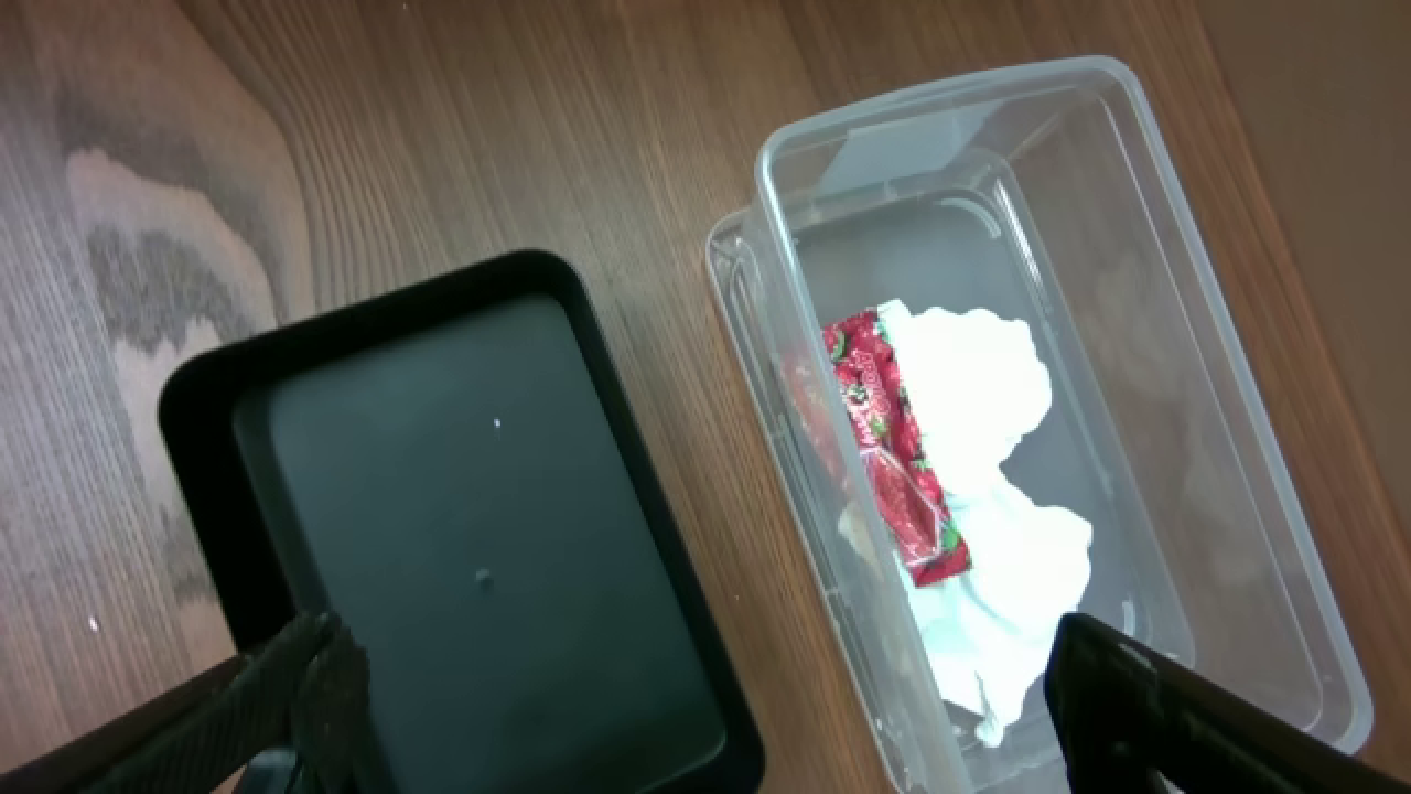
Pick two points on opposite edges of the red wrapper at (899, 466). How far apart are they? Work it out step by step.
Actual size ≈ 13.5 cm
Opposite edges: (844, 321), (942, 579)
Size in pixels = √((942 − 844)² + (579 − 321)²) = 276 px
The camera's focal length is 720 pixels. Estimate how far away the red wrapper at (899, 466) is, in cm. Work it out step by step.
Depth = focal length × actual size / size in pixels = 720 × 13.5 / 276 = 35.2 cm
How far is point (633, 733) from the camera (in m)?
0.35
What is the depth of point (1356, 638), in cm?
42.1
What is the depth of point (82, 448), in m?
0.33
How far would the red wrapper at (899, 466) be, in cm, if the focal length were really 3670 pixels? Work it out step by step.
Depth = focal length × actual size / size in pixels = 3670 × 13.5 / 276 = 179.5 cm
